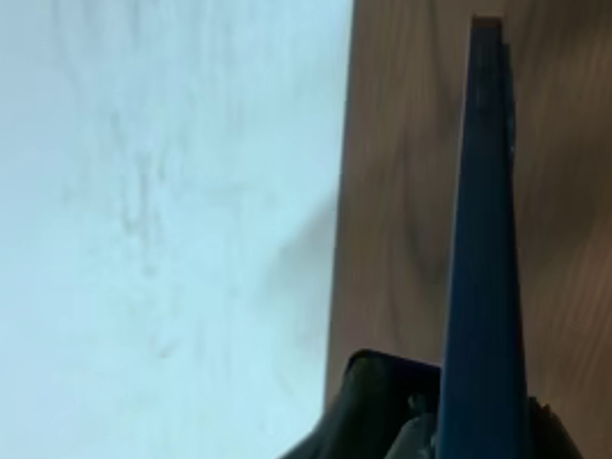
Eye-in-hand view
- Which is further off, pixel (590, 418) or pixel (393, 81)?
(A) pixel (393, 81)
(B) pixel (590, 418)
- A
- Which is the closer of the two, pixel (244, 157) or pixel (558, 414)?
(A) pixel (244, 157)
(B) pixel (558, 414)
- B
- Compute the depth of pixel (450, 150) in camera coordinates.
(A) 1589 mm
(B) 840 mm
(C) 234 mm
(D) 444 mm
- D
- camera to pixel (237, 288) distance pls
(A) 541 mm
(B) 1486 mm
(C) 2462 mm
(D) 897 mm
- A
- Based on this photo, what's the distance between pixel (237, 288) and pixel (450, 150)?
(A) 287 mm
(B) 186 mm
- B
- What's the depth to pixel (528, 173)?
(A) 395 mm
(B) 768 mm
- A
